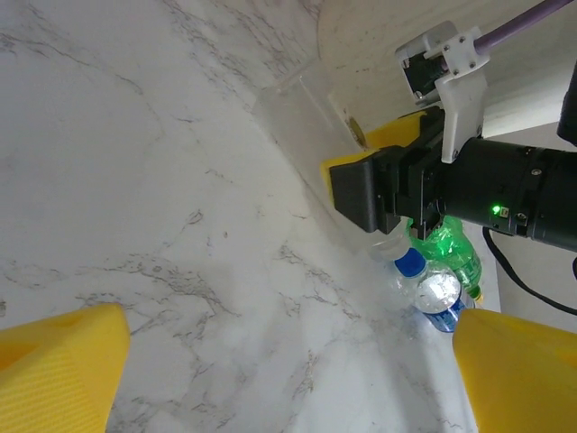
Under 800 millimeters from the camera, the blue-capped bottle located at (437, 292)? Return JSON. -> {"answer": true}
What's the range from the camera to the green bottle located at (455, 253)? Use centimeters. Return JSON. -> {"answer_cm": 42.6}
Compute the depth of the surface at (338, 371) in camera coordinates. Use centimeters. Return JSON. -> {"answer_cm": 32.2}
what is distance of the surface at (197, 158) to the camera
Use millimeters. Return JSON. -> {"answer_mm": 256}
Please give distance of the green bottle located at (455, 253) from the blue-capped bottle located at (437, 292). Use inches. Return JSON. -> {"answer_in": 2.2}
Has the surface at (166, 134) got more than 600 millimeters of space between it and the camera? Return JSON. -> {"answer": false}
